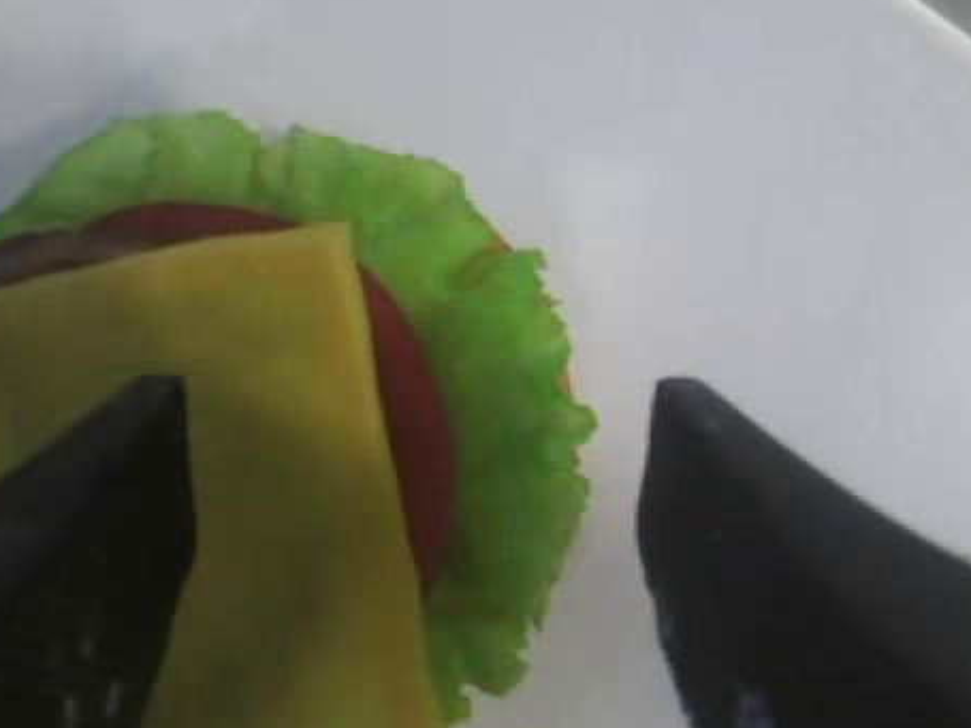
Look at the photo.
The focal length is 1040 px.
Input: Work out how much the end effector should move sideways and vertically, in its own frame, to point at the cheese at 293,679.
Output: Left: 0.7in and down: 1.7in
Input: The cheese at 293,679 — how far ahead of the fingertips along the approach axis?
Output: About 0.4in
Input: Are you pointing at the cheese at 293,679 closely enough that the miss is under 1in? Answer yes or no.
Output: No
